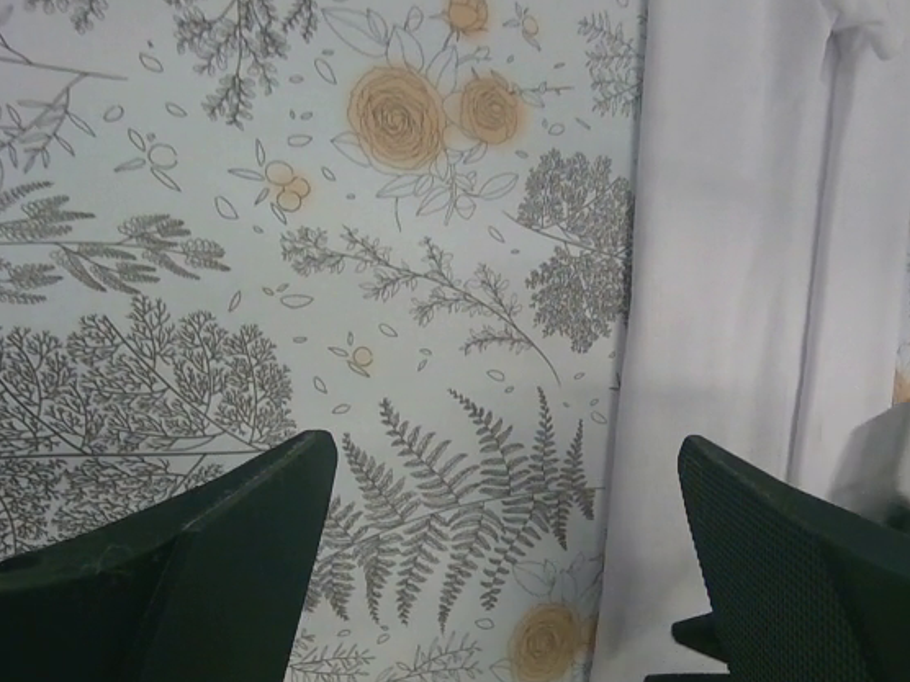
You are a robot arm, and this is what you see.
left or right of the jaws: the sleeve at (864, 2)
right
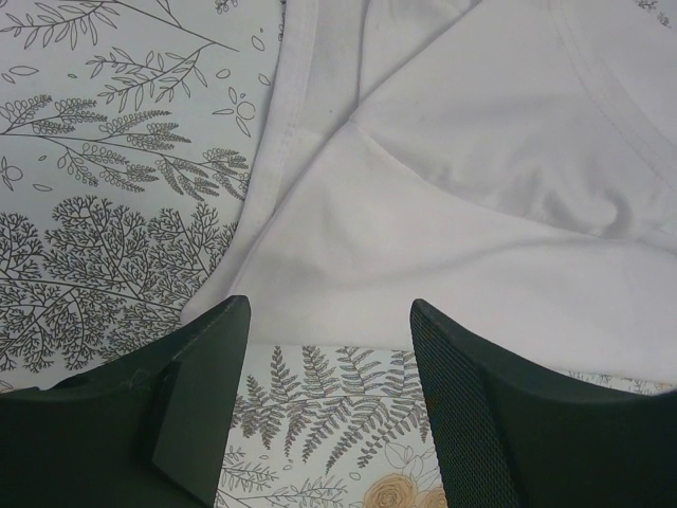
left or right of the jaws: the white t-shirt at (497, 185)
right
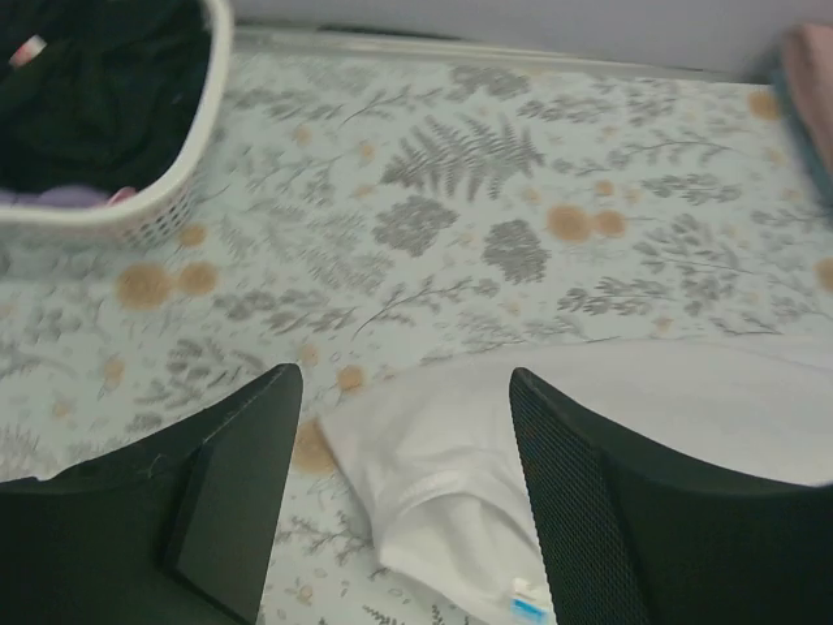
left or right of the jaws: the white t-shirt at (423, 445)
right
